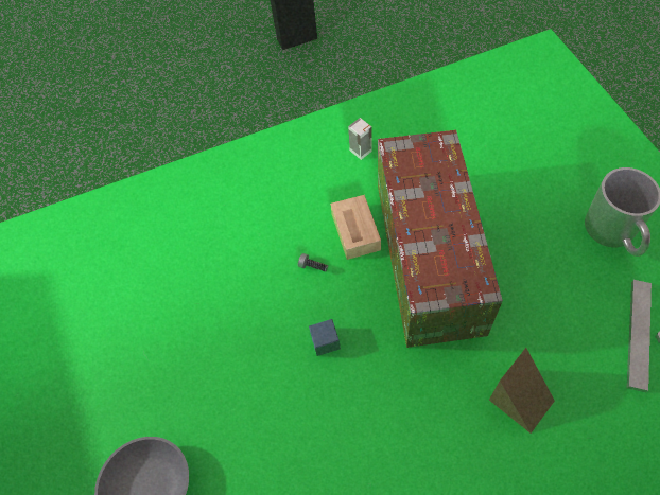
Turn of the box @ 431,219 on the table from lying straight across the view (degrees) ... 84°
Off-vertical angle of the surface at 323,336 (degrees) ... 90°
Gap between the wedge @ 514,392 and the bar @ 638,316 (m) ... 0.09 metres
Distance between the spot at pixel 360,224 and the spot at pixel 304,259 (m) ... 0.09 metres
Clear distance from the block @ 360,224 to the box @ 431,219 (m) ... 0.01 metres
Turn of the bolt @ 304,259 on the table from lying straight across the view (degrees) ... 23°
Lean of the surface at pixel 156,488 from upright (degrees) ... 90°
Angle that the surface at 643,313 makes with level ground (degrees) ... 0°
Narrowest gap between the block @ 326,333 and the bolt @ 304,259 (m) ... 0.07 metres
